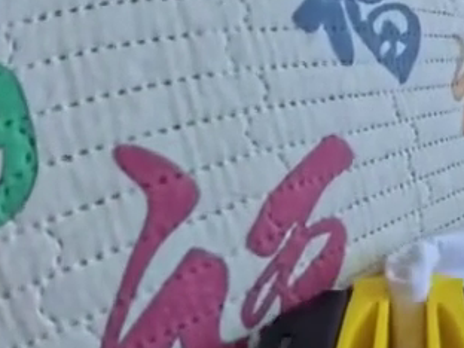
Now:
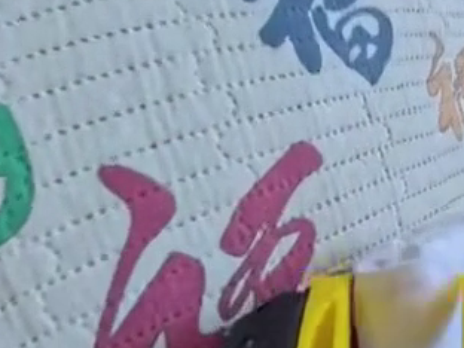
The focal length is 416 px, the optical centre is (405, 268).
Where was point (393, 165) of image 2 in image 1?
[419, 169]
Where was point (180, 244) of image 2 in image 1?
[202, 240]
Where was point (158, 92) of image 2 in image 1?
[184, 68]
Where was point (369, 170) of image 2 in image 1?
[397, 171]
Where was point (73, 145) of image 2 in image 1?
[86, 119]
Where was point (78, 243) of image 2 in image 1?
[85, 231]
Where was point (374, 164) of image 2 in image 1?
[401, 166]
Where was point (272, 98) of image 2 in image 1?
[305, 86]
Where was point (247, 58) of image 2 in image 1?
[280, 41]
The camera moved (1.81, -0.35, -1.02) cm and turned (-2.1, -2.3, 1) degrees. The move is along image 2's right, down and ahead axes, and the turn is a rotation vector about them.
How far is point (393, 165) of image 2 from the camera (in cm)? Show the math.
Same point in image 1: (419, 169)
Lens distortion: small
Corrected for the turn = (419, 169) rotated by (2.1, 2.3, -1) degrees = (434, 152)
Disparity in x = 434 − 393 = 41 px
Pixels from centre = 434 − 405 = 29 px
Depth = (focal length × move right − pixels from centre × move ahead) ÷ disparity = (416 × 1.81 − 29 × (-1.02)) ÷ 41 = (752.96 − (-29.58)) ÷ 41 = 782.54 ÷ 41 = 19.1 cm
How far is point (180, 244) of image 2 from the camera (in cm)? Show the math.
Same point in image 1: (202, 240)
Lens distortion: too large to triangulate
Depth ≈ 11.8 cm
